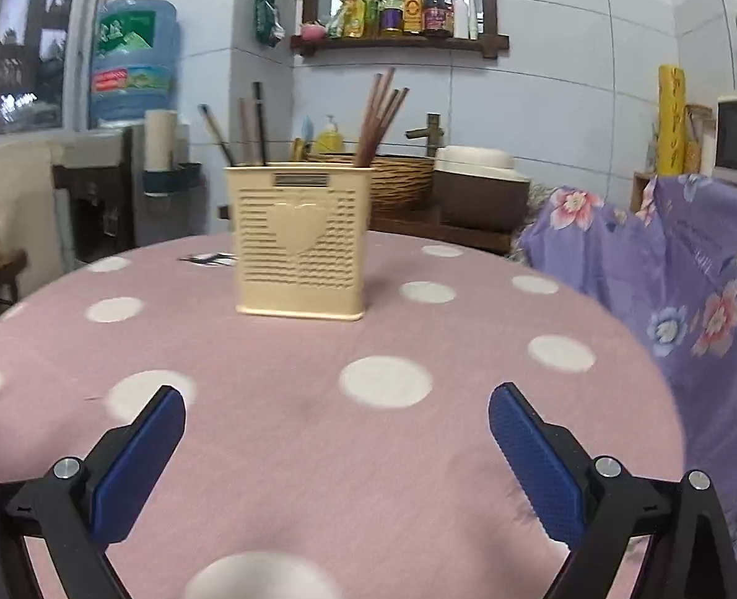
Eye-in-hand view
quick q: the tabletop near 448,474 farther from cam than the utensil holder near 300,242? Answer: no
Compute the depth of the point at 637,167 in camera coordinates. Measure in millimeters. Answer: about 1045 millimeters
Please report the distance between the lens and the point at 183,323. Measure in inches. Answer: about 14.3 inches
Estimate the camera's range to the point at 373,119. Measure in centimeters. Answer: about 38.0 centimeters
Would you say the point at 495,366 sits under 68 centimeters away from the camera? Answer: yes
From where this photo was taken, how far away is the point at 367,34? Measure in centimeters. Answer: about 106.3 centimeters
